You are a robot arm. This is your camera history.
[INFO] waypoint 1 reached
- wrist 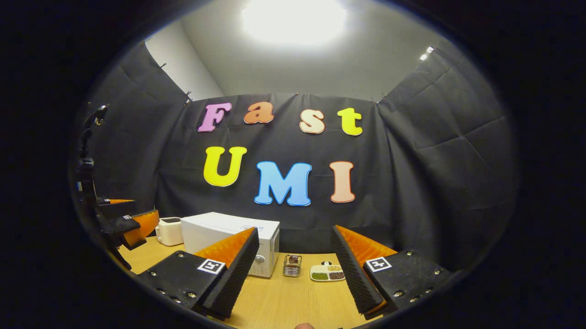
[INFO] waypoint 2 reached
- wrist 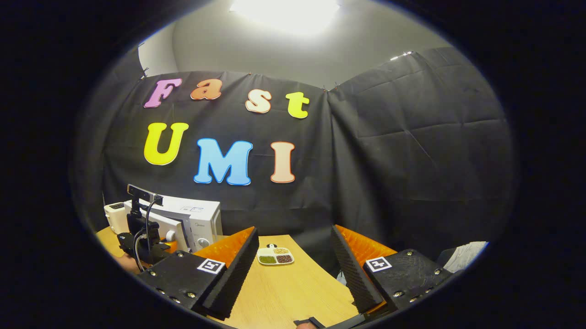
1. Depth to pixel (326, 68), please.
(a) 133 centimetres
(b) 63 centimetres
(a) 133 centimetres
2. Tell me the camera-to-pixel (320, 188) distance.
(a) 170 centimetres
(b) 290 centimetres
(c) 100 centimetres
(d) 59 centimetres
(c) 100 centimetres
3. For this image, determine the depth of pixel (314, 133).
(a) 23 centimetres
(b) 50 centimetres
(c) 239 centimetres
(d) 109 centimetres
(d) 109 centimetres
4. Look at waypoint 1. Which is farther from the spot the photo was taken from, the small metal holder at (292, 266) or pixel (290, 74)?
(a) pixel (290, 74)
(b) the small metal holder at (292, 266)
(a) pixel (290, 74)
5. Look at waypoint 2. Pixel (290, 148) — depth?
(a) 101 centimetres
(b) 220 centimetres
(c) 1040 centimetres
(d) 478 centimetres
(a) 101 centimetres
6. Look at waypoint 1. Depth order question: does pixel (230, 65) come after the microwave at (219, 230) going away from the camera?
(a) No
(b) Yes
(b) Yes
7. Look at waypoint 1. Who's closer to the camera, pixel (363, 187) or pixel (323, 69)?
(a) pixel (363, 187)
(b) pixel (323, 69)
(a) pixel (363, 187)
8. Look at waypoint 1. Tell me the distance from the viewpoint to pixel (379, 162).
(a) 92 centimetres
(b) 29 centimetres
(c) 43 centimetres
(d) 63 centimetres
(a) 92 centimetres
